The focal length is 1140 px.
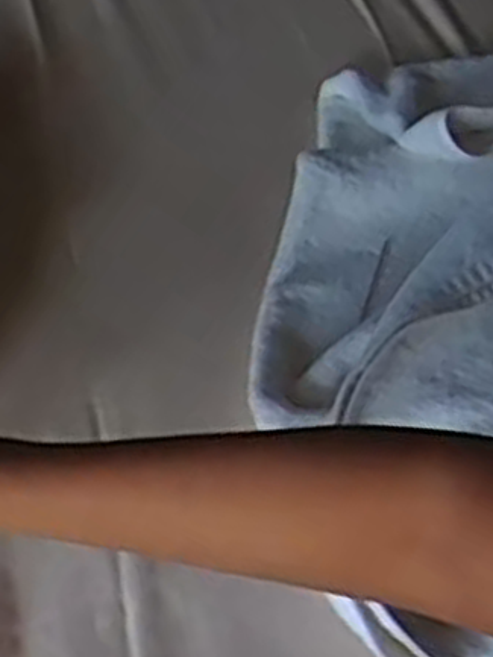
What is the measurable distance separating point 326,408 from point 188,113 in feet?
1.140

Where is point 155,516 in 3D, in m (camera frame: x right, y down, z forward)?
(-0.037, 0.077, 0.487)

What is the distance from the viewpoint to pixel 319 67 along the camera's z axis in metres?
0.925

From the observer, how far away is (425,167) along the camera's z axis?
791 millimetres

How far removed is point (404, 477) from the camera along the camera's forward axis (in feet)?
1.475

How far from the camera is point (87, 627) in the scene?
62.1 centimetres

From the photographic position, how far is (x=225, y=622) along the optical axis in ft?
2.017

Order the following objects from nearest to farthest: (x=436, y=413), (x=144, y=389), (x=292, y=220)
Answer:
(x=436, y=413) < (x=144, y=389) < (x=292, y=220)

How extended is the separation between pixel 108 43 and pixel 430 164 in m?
0.317

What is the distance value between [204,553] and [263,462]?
0.153 feet

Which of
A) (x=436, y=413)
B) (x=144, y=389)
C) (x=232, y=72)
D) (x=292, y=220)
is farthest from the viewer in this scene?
(x=232, y=72)

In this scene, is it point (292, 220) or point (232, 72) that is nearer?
point (292, 220)

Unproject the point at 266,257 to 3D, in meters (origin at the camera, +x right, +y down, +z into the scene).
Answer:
(0.014, -0.048, 0.772)

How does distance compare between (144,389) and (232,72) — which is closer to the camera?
(144,389)

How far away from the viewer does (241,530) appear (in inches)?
18.79

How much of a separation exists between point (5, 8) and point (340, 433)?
25.19 inches

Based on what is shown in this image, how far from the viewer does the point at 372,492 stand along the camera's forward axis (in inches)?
17.86

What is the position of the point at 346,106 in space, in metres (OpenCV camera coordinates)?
(0.076, -0.169, 0.861)

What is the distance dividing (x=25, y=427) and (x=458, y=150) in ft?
1.105

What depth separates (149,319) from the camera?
0.738 m

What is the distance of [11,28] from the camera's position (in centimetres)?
96.4

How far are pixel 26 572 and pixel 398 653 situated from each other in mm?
204
